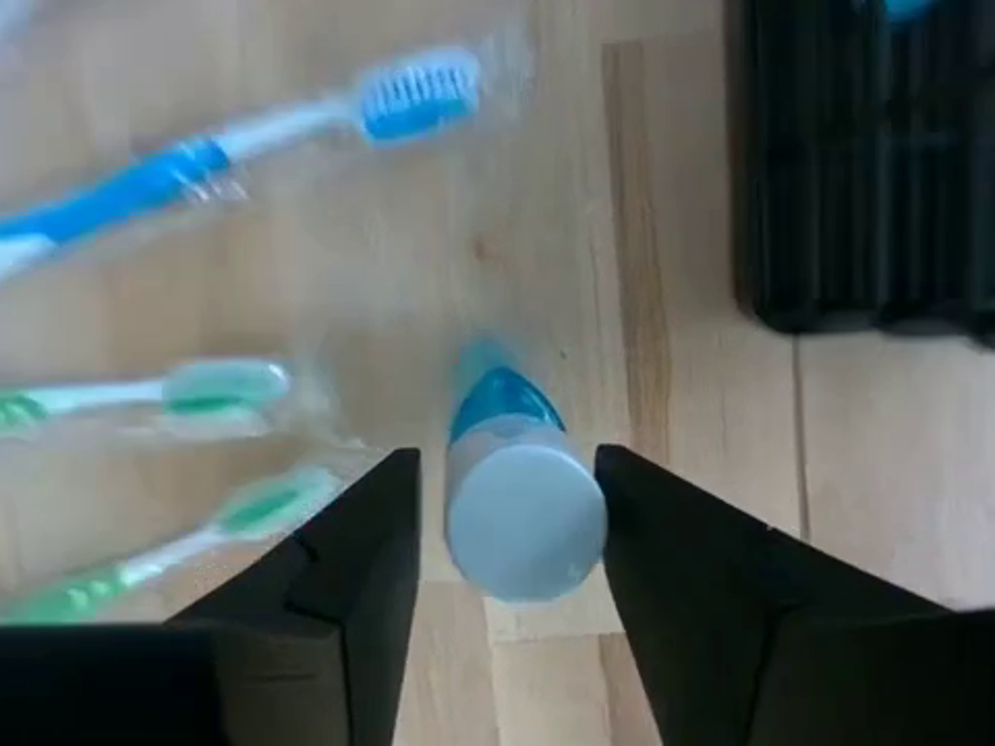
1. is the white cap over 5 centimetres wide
No.
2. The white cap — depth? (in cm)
8.8
